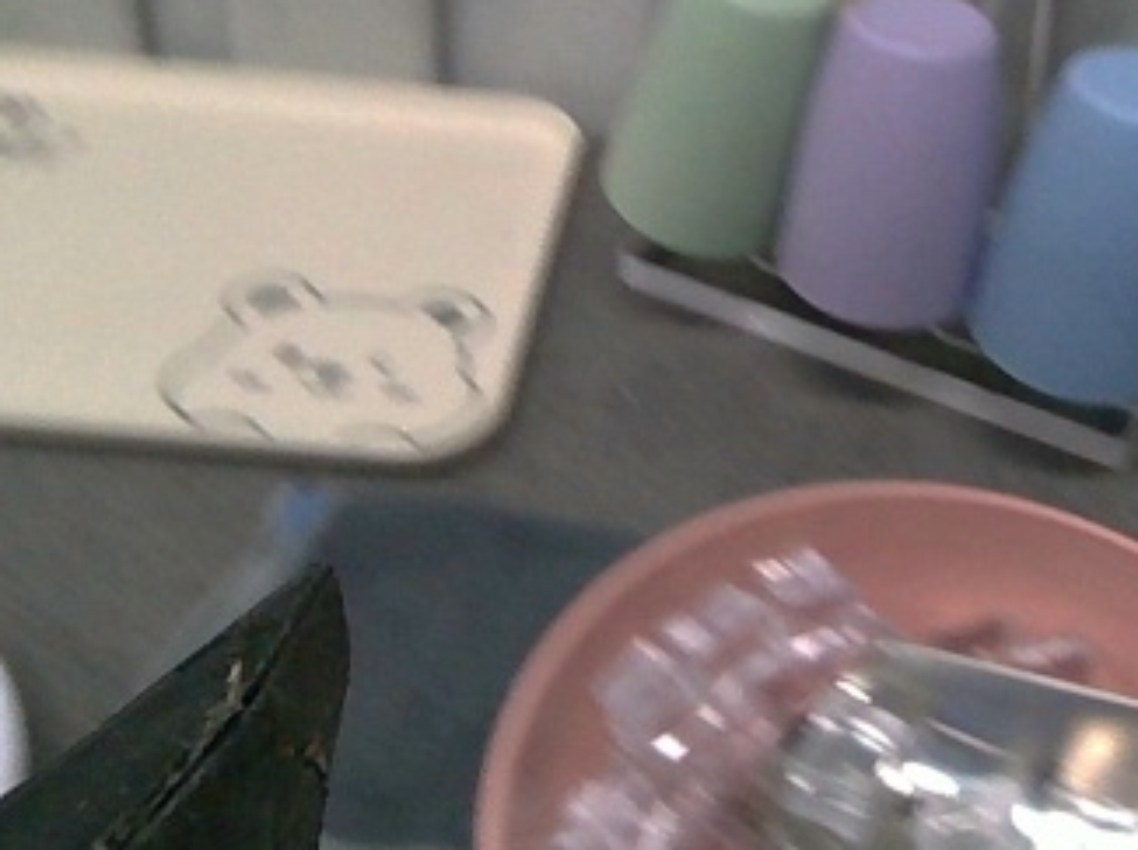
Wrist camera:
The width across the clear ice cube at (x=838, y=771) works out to 2.6 cm.
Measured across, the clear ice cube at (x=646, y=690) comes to 2.3 cm.
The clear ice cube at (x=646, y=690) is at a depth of 33.7 cm.
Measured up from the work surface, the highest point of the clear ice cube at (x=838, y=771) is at 8.2 cm.
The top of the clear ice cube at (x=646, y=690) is 8.4 cm above the work surface.
